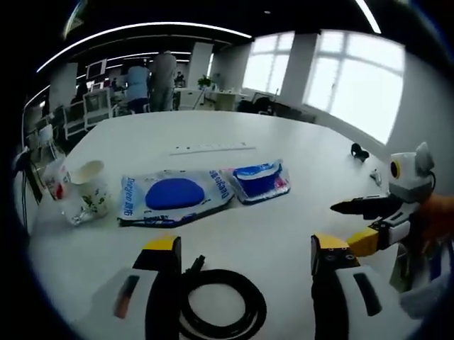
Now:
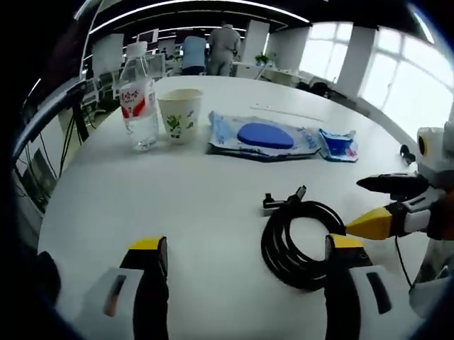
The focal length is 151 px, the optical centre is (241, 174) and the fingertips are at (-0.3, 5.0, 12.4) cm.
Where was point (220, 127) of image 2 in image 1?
[131, 193]
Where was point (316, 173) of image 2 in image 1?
[229, 227]
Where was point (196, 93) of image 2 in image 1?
[99, 169]
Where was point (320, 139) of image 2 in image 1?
[234, 183]
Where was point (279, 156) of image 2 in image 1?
[184, 219]
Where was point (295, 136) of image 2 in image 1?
[207, 185]
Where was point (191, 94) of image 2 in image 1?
[92, 172]
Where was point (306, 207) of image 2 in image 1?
[209, 275]
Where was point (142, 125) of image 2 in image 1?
[68, 203]
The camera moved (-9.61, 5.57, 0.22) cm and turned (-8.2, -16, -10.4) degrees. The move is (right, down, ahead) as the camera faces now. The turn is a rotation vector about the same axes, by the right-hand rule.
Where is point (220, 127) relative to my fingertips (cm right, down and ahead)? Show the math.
Match in image 1: (131, 193)
Lens distortion: too large to triangulate
Depth by eye ≈ 26.7 cm
Right of the camera ≈ -3.8 cm
Down from the camera ≈ -8.7 cm
From the fingertips = (right, down, depth) - fingertips = (-3.8, -8.7, 26.7) - (-0.3, 5.0, 12.4) = (-3.5, -13.7, 14.3) cm
Is that point where the fingertips would close? no
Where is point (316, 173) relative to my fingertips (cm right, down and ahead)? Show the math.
Match in image 1: (229, 227)
Lens distortion: too large to triangulate
Depth by eye ≈ 24.1 cm
Right of the camera ≈ 13.2 cm
Down from the camera ≈ -0.3 cm
From the fingertips = (right, down, depth) - fingertips = (13.2, -0.3, 24.1) - (-0.3, 5.0, 12.4) = (13.5, -5.3, 11.7) cm
Is that point where the fingertips would close? no
